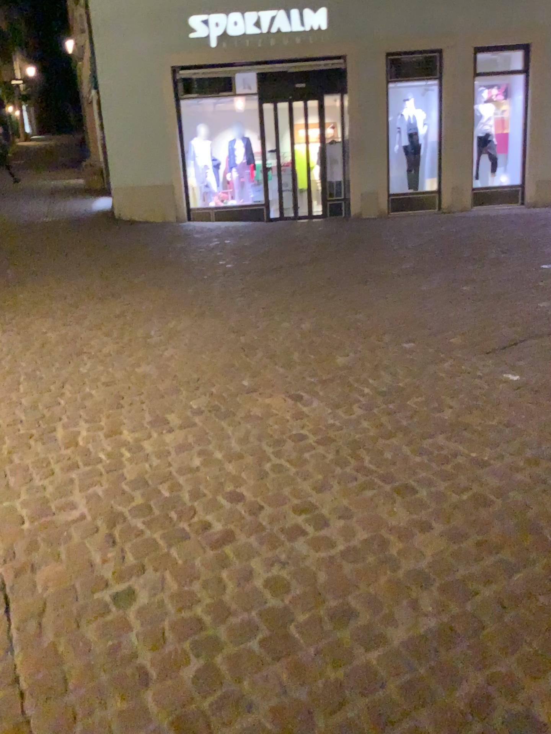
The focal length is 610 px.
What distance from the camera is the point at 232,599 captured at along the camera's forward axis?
6.17 ft

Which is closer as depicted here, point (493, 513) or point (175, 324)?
point (493, 513)

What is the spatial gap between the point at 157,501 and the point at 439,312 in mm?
3130

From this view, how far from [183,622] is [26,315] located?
3.63 metres

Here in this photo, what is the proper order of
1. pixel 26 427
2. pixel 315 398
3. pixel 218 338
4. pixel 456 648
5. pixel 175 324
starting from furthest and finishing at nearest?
pixel 175 324, pixel 218 338, pixel 315 398, pixel 26 427, pixel 456 648

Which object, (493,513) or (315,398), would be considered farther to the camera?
(315,398)

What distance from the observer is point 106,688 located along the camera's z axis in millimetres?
1583

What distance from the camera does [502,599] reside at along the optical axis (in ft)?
6.12

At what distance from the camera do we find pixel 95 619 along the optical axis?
5.95 ft

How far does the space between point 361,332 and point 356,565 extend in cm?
254

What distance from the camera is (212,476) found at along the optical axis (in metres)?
2.59

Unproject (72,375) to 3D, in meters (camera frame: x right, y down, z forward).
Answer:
(-1.22, 0.10, 3.65)

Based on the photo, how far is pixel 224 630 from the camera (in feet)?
5.78

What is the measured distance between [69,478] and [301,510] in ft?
3.30

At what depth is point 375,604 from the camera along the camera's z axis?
185 centimetres

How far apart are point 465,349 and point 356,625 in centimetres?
260

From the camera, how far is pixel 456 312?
480cm

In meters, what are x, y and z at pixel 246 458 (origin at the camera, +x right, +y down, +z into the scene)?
(-0.12, 0.45, 2.73)

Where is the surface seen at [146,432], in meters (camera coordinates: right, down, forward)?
(-0.62, 0.36, 2.97)

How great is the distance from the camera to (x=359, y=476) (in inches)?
101

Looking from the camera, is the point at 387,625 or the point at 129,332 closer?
the point at 387,625

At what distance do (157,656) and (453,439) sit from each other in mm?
1732

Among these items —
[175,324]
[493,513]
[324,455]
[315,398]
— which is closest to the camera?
[493,513]
